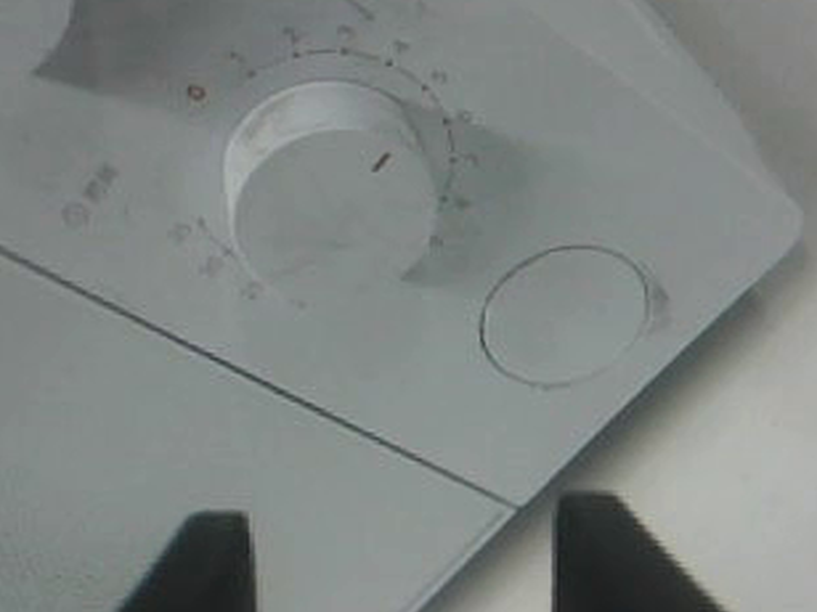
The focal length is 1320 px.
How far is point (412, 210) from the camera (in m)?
0.230
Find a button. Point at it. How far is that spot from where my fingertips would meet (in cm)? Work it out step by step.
Where the fingertips would meet: pixel (381, 596), depth ≈ 12.0 cm
Button: pixel (566, 313), depth ≈ 26.9 cm
Ahead = object depth - fingertip depth = 26.9 - 12.0 = 14.9 cm
Right of the fingertips ≈ 3.8 cm
Down from the fingertips ≈ -1.9 cm
Total distance = √(ahead² + right² + down²) = √(14.9² + 3.8² + (-1.9)²) = 15.5 cm
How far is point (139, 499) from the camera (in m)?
0.280
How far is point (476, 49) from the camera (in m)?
0.234
